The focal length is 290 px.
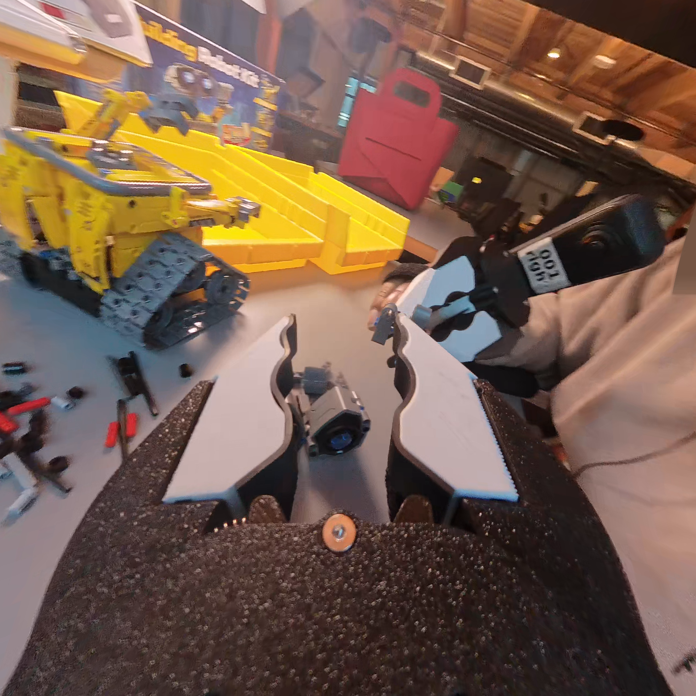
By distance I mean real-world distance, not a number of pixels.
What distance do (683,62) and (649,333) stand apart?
4.587m

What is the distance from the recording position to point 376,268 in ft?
1.985

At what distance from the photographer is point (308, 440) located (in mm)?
206

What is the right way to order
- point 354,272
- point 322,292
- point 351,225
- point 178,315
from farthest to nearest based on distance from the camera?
point 351,225
point 354,272
point 322,292
point 178,315

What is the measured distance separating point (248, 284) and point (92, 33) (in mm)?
247

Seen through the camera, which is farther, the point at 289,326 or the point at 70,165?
the point at 70,165

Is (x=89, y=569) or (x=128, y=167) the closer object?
(x=89, y=569)

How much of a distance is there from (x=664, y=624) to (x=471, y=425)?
0.583ft

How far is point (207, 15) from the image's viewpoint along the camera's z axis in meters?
0.493

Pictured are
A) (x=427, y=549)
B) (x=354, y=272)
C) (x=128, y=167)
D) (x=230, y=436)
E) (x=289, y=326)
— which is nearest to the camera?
(x=427, y=549)

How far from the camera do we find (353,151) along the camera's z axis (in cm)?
96.3

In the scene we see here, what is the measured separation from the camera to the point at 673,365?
0.688 ft

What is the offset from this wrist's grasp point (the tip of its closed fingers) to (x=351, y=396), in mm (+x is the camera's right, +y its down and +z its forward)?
(3, 50, 64)

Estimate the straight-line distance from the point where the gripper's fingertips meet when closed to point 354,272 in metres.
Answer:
0.413

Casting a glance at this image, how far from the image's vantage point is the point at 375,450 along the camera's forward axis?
0.239m

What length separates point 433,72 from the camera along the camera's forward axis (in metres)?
4.940

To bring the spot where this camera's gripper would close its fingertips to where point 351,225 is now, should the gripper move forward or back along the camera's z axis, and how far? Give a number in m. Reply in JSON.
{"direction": "forward", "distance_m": 0.486}

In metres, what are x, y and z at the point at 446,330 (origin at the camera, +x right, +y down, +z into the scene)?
(0.065, -0.012, 0.195)

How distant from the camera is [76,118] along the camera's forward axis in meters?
0.342

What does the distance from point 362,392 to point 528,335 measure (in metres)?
0.220

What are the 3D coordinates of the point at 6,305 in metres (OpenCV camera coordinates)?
(-0.256, -0.032, 0.219)

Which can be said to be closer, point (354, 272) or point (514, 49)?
point (354, 272)

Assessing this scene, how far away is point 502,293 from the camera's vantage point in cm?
22.6

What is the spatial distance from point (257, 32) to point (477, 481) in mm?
808

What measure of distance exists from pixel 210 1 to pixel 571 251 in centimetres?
70.0

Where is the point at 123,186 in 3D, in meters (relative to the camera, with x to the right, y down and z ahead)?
(-0.139, -0.100, 0.181)

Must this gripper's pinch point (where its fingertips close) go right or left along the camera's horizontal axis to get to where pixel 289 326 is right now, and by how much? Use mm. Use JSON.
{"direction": "left", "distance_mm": 25}
